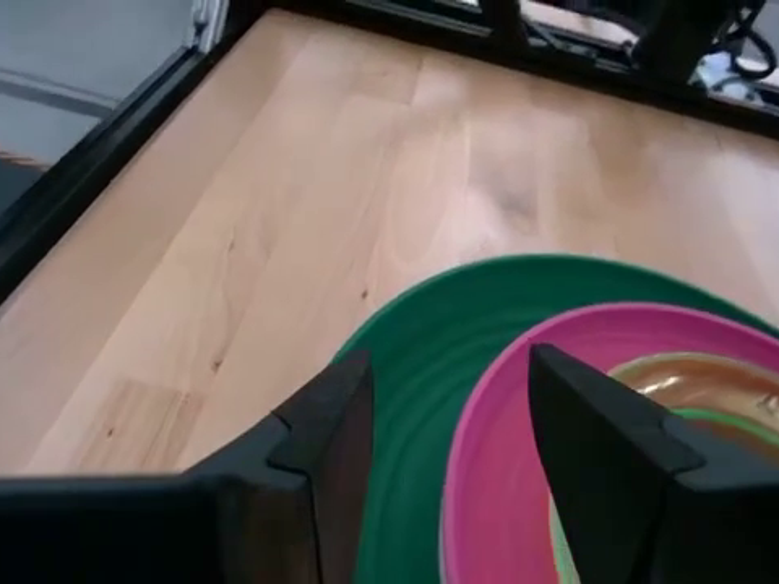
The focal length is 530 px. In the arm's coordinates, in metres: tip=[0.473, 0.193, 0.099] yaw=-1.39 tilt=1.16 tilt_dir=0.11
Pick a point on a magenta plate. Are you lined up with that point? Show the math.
Magenta plate: pixel (611, 351)
Spot straight below the gripper: (384, 545)
Offset right in the picture: about 0.079 m
Offset up in the picture: about 0.062 m
Picture right, in the arm's axes = (cos(yaw), sin(yaw)) = (cos(-1.39), sin(-1.39)) = (0.180, -0.984)
Picture up, in the arm's axes = (-sin(yaw), cos(yaw)) = (0.984, 0.180)
Move = offset right * picture right + offset up * picture up = 0.079 * (0.180, -0.984) + 0.062 * (0.984, 0.180) = (0.075, -0.067) m
Goal = tip + move = (0.473, 0.193) + (0.075, -0.067) = (0.548, 0.126) m
Distance to move = sqrt(0.075^2 + (-0.067)^2) = 0.101 m
Lined up (within 0.02 m)? 0.101 >= 0.02, so no
